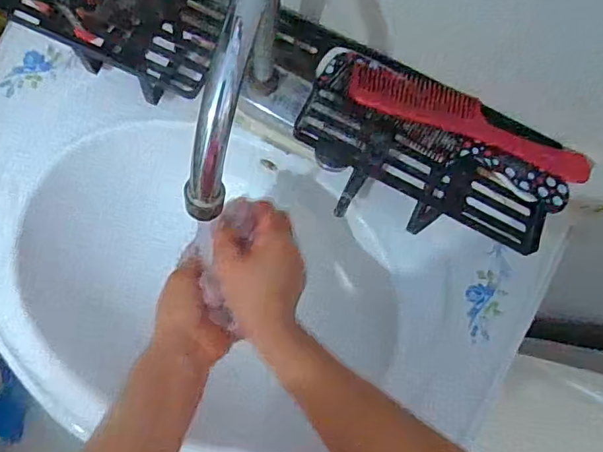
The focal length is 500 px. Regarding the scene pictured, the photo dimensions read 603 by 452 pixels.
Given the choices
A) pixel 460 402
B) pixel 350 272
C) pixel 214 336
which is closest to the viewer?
pixel 214 336

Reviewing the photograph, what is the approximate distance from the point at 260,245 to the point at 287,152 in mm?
123

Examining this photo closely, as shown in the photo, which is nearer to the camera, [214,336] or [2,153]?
[214,336]

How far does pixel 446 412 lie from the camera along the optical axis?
1.598 feet

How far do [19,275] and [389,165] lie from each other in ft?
1.229

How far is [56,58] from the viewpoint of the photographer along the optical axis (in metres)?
0.504

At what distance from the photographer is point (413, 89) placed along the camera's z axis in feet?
1.363

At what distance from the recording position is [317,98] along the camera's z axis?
0.401 meters

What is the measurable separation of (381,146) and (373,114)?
0.089 feet

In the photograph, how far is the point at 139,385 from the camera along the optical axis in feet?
1.169

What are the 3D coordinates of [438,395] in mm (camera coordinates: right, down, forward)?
(136, 168, 492)

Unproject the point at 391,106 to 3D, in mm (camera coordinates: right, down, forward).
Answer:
(74, -97, 409)

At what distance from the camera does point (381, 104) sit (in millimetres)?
408

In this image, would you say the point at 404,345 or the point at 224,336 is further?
the point at 404,345

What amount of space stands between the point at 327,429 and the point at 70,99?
0.398 m

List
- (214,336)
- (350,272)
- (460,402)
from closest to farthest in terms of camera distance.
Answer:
1. (214,336)
2. (460,402)
3. (350,272)

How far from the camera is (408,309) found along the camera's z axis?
50.5 centimetres

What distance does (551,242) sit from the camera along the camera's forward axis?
0.523 metres

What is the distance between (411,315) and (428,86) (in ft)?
0.732

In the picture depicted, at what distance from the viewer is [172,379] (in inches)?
14.49

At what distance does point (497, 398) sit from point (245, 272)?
28.2cm

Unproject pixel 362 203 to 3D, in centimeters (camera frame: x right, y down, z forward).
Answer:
(6.3, -2.3, 51.7)

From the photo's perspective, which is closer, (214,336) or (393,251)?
(214,336)
